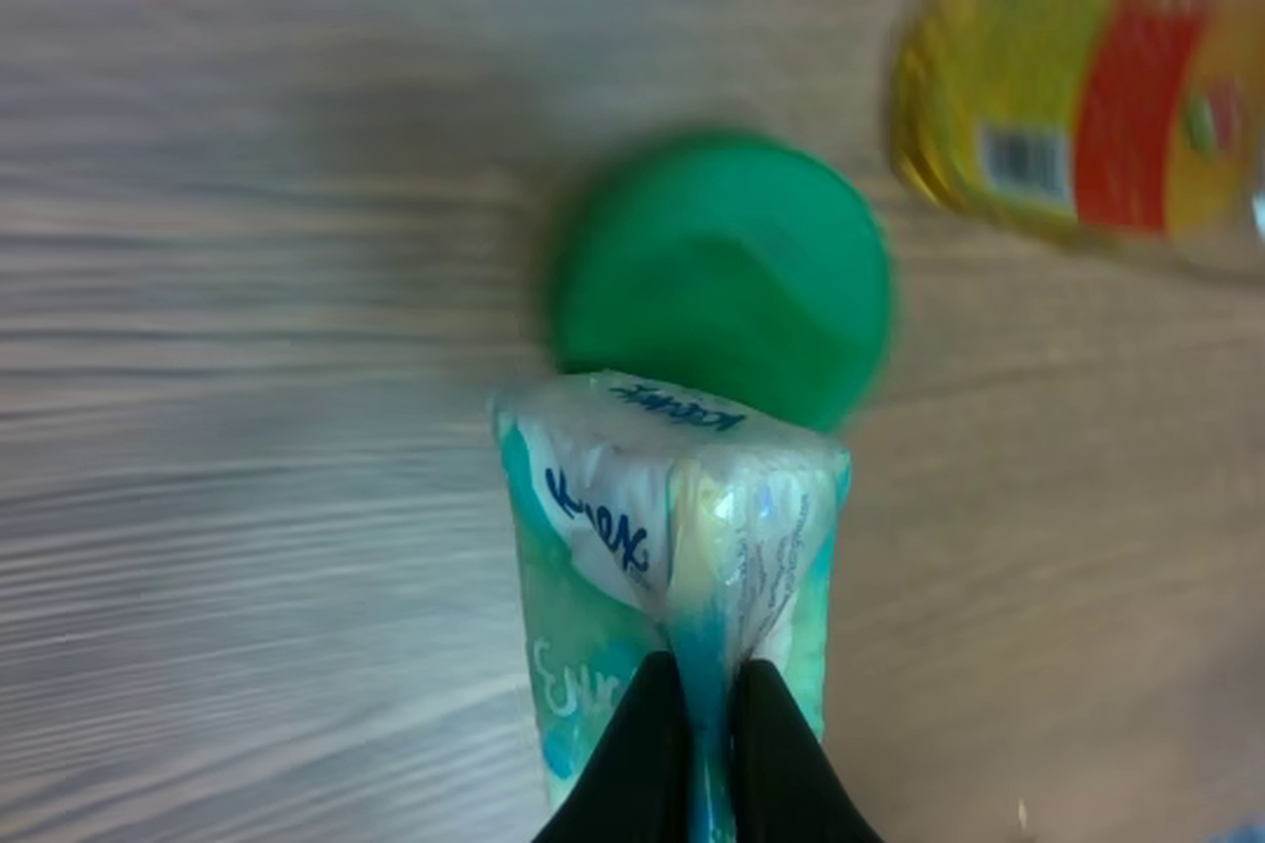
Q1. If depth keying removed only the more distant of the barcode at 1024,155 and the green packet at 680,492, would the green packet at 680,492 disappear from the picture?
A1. No

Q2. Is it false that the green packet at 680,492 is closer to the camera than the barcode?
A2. No

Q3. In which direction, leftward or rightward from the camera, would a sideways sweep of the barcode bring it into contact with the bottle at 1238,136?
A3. Rightward

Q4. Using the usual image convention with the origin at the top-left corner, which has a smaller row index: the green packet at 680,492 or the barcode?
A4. The barcode

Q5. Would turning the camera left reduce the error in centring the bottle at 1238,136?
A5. No

